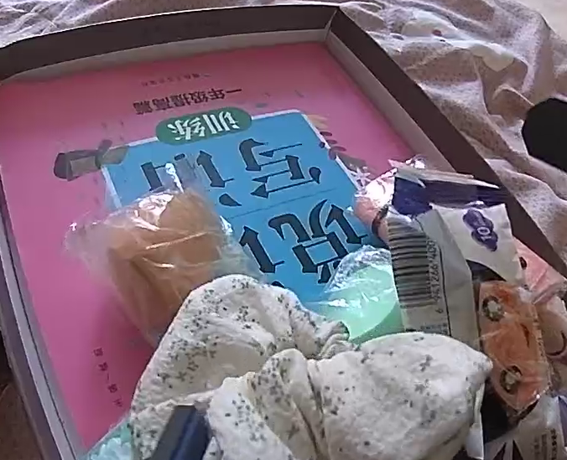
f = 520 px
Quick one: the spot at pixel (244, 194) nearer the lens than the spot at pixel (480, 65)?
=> Yes
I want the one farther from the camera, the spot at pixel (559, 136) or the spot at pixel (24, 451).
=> The spot at pixel (24, 451)
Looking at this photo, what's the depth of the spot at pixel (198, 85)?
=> 10.9 in
